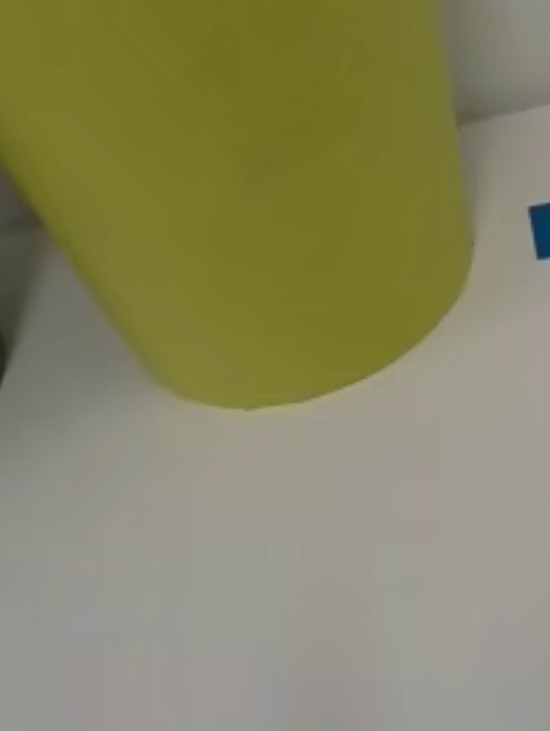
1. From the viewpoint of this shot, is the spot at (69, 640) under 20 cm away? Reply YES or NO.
NO.
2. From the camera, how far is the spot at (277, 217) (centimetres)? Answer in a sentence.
In camera coordinates, the spot at (277, 217) has a depth of 35.9 cm.
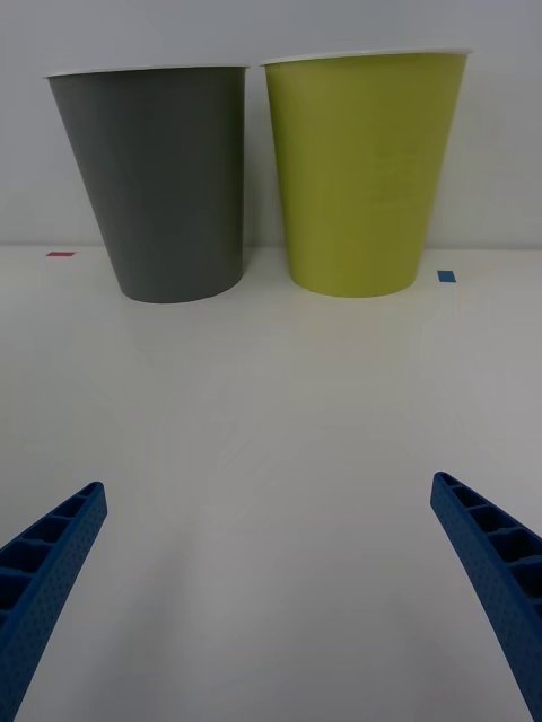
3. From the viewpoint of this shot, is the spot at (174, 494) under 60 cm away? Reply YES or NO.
YES.
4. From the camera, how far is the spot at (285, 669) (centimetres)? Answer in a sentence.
In camera coordinates, the spot at (285, 669) has a depth of 18.9 cm.
